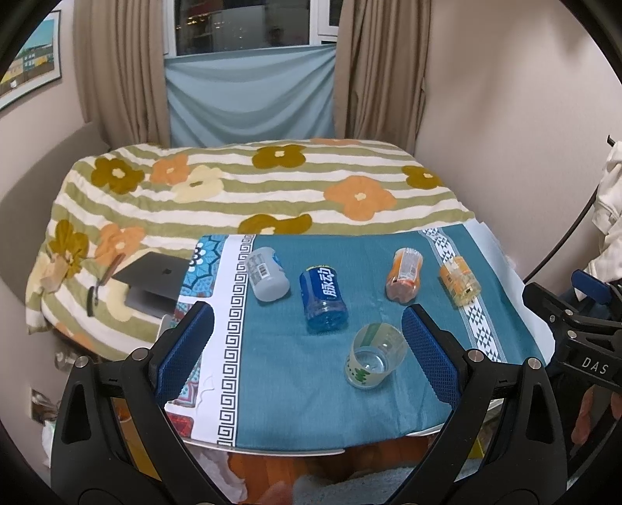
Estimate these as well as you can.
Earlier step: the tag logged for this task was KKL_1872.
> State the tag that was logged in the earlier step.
KKL_1872
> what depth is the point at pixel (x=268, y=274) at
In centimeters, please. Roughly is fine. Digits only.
36
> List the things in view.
clear cup, small bottles and containers, teal tablecloth, bed, curtains, window, framed picture, gripper jaws
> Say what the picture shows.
The picture shows a gripper in front of a cloth-covered table with a clear cup and several small containers, next to a bed with a flowered cover.
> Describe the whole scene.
A table covered with a teal cloth with patterned white borders stands in front of a bed, holding a clear cup and several small bottles and containers. The bed has a striped, flowered cover, with a dark flat object lying on it, and beige curtains hang by a window behind. Black gripper jaws with blue pads reach in from the bottom and right of the view.
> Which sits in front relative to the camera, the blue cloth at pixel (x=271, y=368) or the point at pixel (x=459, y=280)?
blue cloth
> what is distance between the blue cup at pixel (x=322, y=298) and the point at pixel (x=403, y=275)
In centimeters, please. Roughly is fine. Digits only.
14
